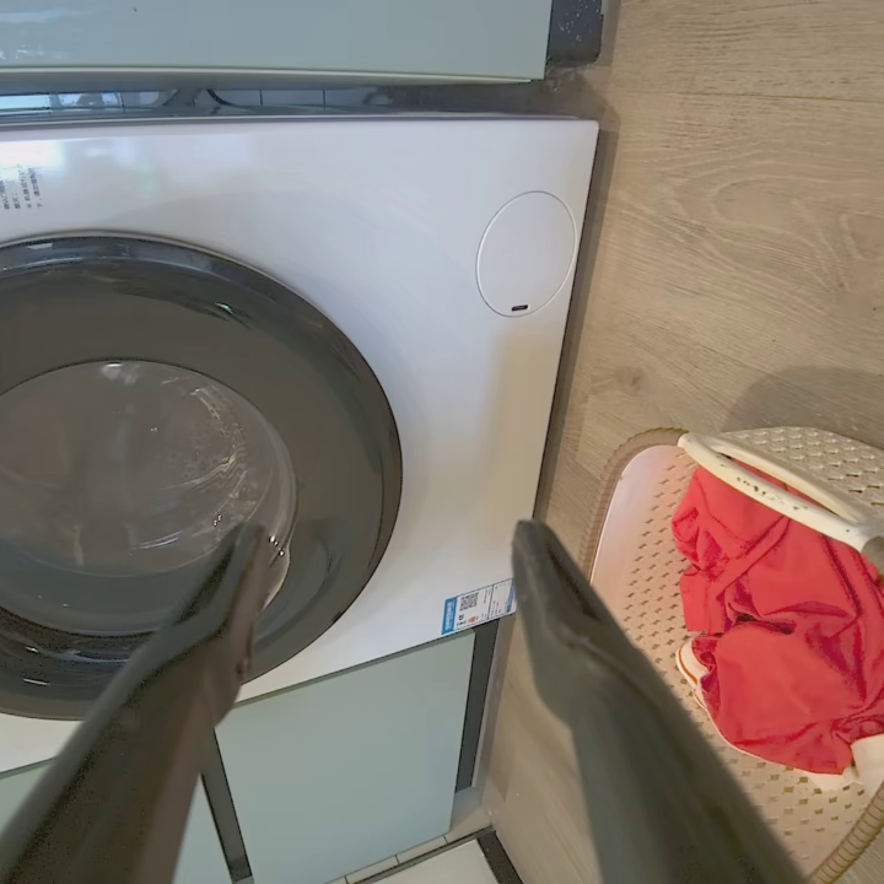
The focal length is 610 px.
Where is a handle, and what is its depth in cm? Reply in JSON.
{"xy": [716, 452], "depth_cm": 35.3}
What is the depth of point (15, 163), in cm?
40.8
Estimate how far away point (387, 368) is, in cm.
58.0
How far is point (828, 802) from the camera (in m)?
0.411
